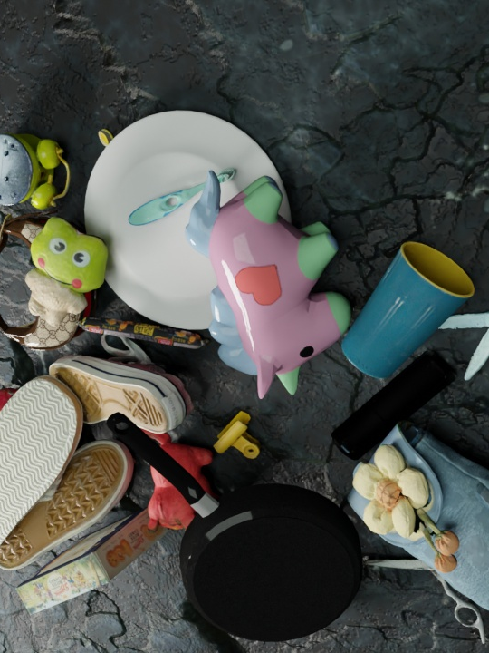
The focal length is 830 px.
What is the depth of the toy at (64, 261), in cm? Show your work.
Opposite edges: (31, 239), (104, 281)
True span across the line of sight: about 9.4 cm
Span in the image = sqrt((104 - 31)^2 + (281 - 239)^2) = 84 px
Distance from the camera = focal length * true span / span in the image = 830 * 9.4 / 84 = 92.9 cm
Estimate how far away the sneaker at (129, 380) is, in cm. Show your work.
Opposite edges: (75, 355), (170, 433)
True span across the line of sight: about 14.4 cm
Span in the image = sqrt((170 - 75)^2 + (433 - 355)^2) = 123 px
Distance from the camera = focal length * true span / span in the image = 830 * 14.4 / 123 = 97.2 cm
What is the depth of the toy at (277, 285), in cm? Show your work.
Opposite edges: (209, 173), (265, 396)
True span across the line of sight: about 23.1 cm
Span in the image = sqrt((265 - 209)^2 + (396 - 173)^2) = 230 px
Distance from the camera = focal length * true span / span in the image = 830 * 23.1 / 230 = 83.4 cm
